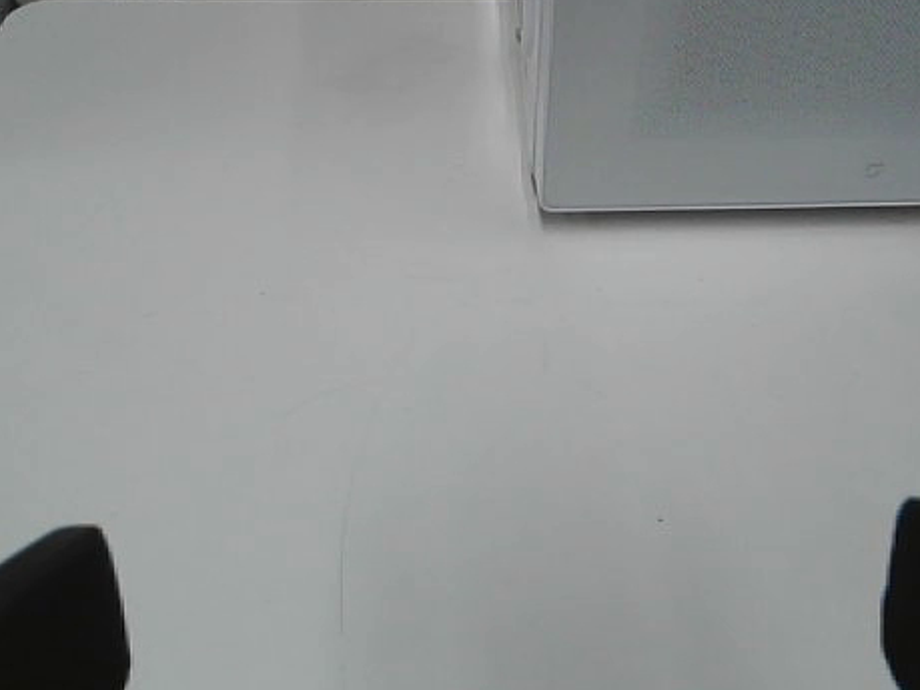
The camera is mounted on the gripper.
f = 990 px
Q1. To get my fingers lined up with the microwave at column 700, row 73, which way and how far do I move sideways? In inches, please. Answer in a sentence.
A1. In the left-right direction, the microwave at column 700, row 73 is displaced from the claw by 3.6 in to the right.

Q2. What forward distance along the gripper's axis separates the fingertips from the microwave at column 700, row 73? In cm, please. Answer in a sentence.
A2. Measured along the approach axis, the fingertips are short of the microwave at column 700, row 73 by 36.6 cm.

